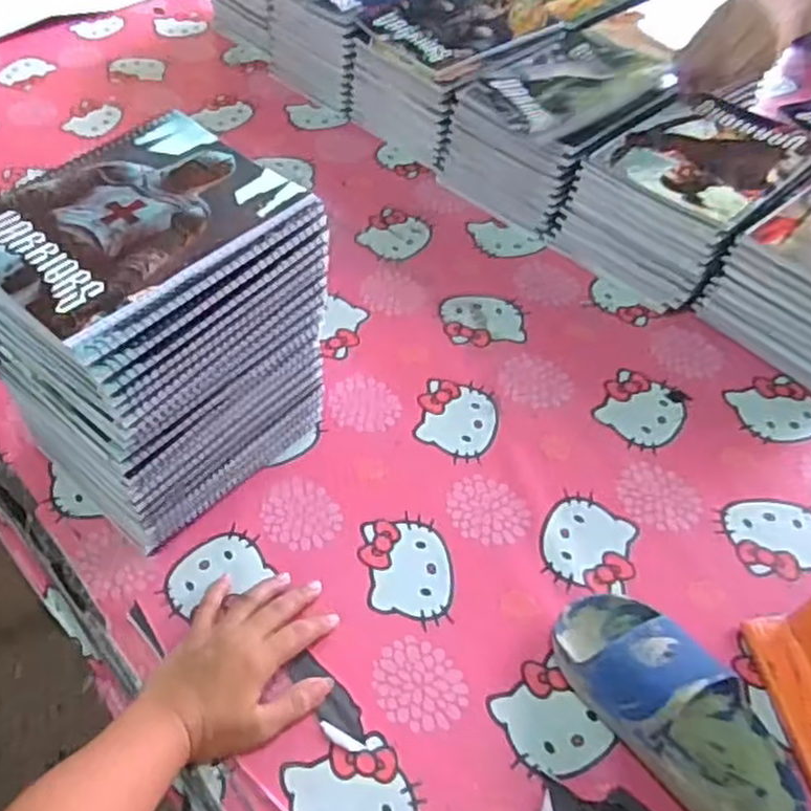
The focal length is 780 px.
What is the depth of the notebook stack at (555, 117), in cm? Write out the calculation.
Edges: (602, 22), (459, 195)
True size ≈ 25.4 cm
Size in the image = √((602 − 459)² + (195 − 22)²) = 224 px
Distance = focal length × true size / size in the image = 780 × 25.4 / 224 = 88.4 cm
